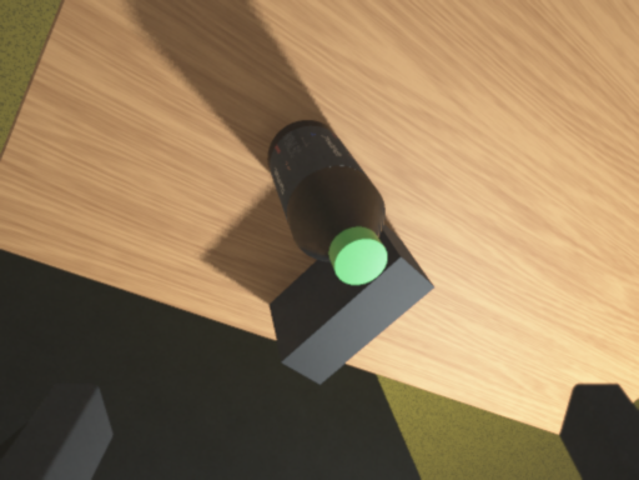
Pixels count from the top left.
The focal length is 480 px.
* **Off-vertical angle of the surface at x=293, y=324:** 0°
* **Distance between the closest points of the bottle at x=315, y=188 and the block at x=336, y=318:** 5.1 centimeters
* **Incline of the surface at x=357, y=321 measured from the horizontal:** 0°
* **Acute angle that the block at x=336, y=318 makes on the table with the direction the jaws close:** 42°
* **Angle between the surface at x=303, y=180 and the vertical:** 0°
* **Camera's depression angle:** 55°
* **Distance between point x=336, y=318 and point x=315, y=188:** 14.0 centimeters
